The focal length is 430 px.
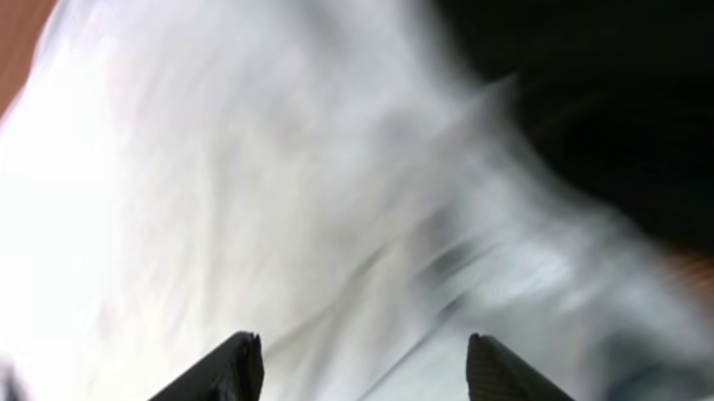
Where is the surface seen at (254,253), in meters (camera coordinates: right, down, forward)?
(-0.049, 0.025, 0.204)

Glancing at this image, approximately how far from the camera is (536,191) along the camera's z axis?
136 millimetres

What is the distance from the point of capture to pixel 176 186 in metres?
0.227

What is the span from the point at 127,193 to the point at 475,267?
0.667ft

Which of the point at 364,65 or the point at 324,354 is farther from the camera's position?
the point at 324,354

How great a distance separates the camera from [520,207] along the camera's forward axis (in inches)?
5.49

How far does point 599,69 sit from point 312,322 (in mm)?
146

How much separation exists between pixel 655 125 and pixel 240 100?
161 millimetres

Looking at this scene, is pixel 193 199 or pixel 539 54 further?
pixel 193 199

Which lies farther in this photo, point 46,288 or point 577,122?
point 46,288

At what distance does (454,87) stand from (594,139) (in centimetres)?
4.8

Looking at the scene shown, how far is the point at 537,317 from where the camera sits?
14.1cm

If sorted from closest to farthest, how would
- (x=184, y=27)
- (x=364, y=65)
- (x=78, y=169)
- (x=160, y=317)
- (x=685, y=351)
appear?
(x=685, y=351) → (x=364, y=65) → (x=184, y=27) → (x=160, y=317) → (x=78, y=169)

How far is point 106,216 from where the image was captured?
263mm

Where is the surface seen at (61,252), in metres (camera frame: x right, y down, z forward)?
(-0.203, 0.036, 0.295)

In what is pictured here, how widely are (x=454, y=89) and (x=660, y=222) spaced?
75 millimetres

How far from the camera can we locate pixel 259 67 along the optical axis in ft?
0.623

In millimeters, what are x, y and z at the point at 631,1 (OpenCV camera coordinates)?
(77, -56, 117)

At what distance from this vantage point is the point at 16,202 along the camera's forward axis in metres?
0.321

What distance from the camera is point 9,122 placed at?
12.27 inches

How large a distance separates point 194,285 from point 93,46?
0.506 feet

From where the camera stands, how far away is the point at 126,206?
0.826 feet

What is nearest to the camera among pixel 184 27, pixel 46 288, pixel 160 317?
pixel 184 27
